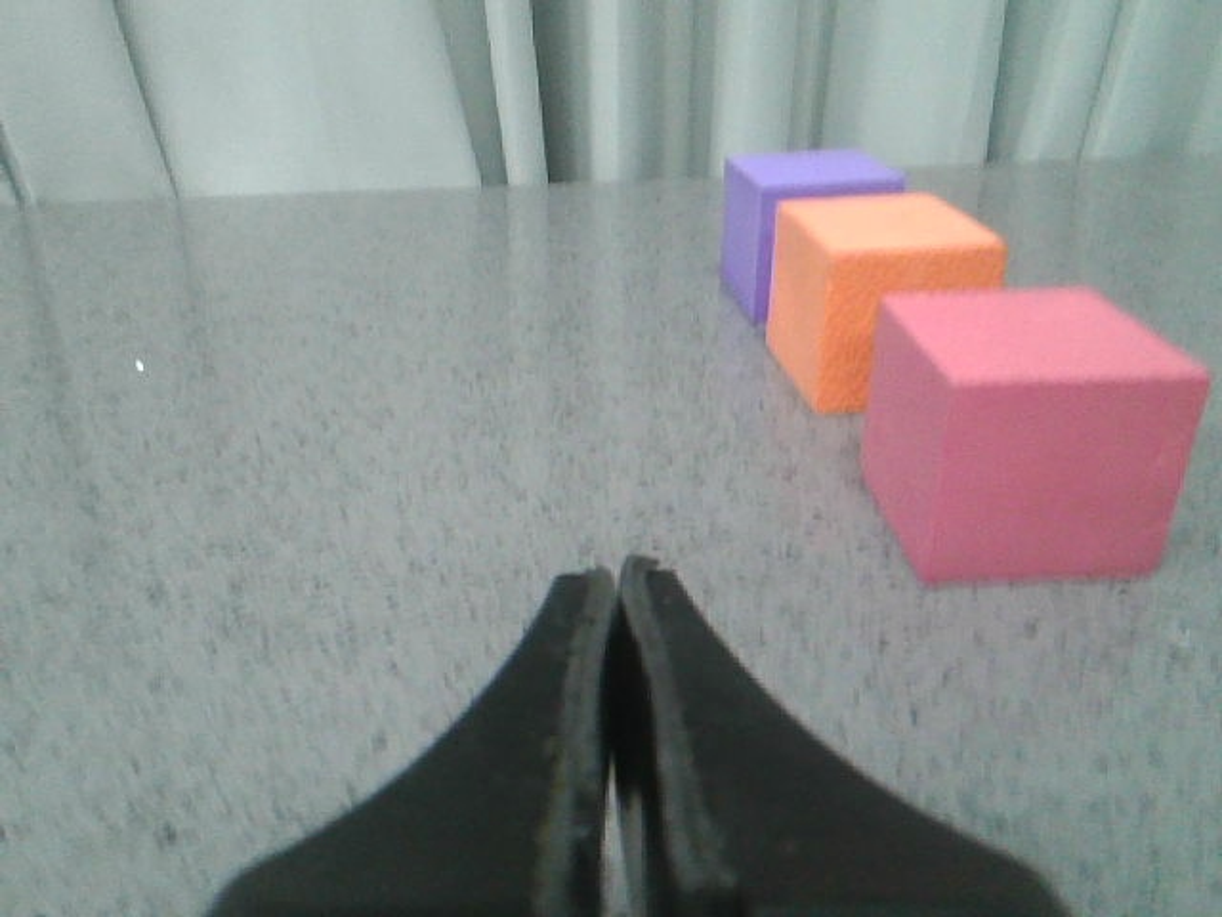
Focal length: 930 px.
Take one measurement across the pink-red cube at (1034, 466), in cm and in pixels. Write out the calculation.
Physical size ≈ 8.0 cm
Edges: (1034, 289), (1034, 577)
Size in the image = 577 - 289 = 288 px
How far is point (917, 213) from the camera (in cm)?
33.6
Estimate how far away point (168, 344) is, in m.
0.396
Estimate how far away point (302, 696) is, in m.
0.211
